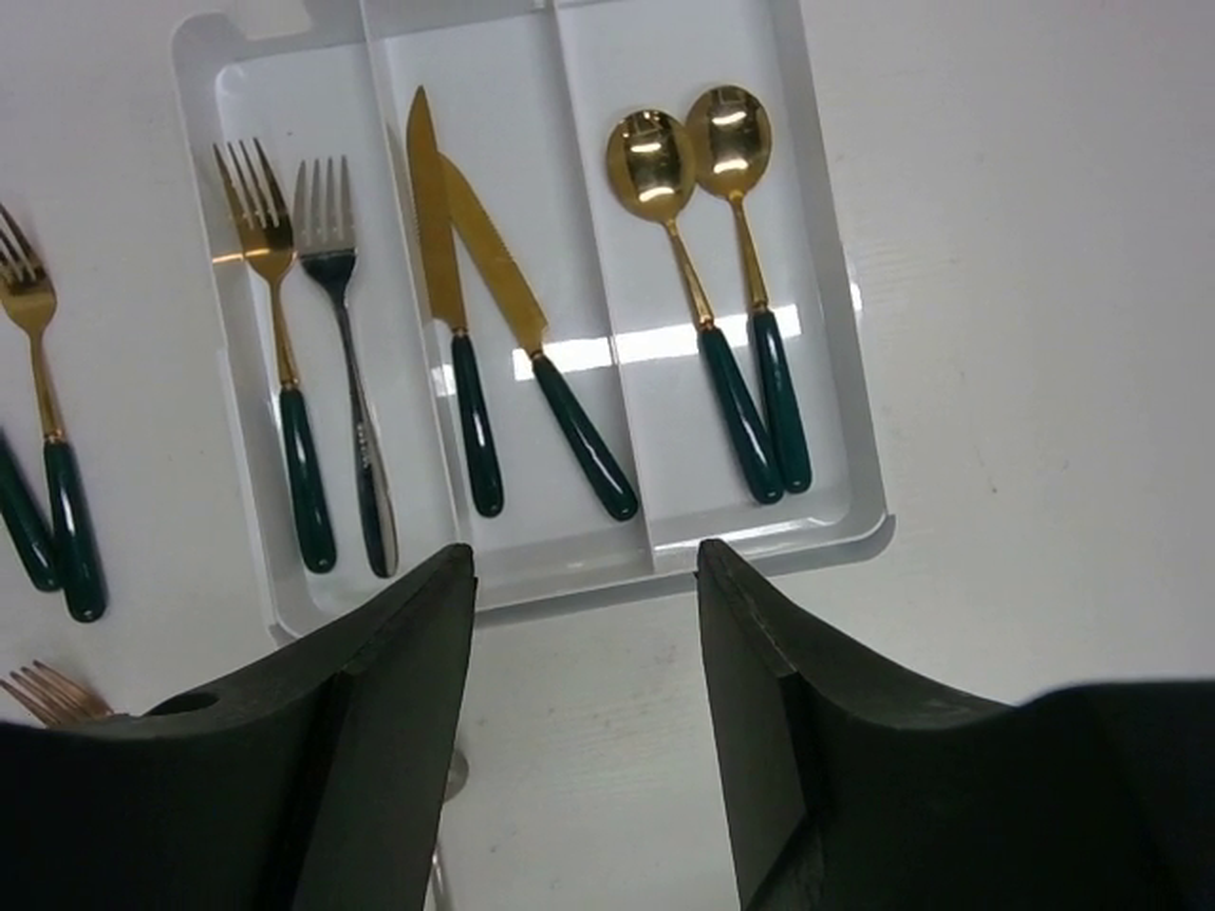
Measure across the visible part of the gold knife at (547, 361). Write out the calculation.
Physical size ≈ 18.4 cm
Edge pixels: (441, 158), (629, 518)
Size in the image = √((629 - 441)² + (518 - 158)²) = 406 px
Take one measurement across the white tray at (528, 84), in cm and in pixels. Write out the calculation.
Physical size ≈ 27.0 cm
Edge pixels: (227, 336), (838, 240)
Size in the image = √((838 - 227)² + (336 - 240)²) = 618 px
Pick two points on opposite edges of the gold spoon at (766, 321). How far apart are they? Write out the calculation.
Physical size ≈ 18.3 cm
Edge pixels: (721, 86), (799, 490)
Size in the image = √((799 - 721)² + (490 - 86)²) = 411 px
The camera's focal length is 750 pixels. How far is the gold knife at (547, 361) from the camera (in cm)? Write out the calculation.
Distance = focal length · physical size / size in the image = 750 · 18.4 / 406 = 34.0 cm
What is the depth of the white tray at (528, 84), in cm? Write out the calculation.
Distance = focal length · physical size / size in the image = 750 · 27.0 / 618 = 32.8 cm
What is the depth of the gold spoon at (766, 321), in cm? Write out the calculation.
Distance = focal length · physical size / size in the image = 750 · 18.3 / 411 = 33.4 cm
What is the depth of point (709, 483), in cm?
34.9
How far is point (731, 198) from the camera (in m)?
0.344
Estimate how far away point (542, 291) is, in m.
0.344
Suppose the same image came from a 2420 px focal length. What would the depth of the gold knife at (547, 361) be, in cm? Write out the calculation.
Distance = focal length · physical size / size in the image = 2420 · 18.4 / 406 = 109.7 cm
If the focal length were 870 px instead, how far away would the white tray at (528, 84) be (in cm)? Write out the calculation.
Distance = focal length · physical size / size in the image = 870 · 27.0 / 618 = 38.0 cm
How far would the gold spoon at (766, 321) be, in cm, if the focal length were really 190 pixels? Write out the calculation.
Distance = focal length · physical size / size in the image = 190 · 18.3 / 411 = 8.5 cm
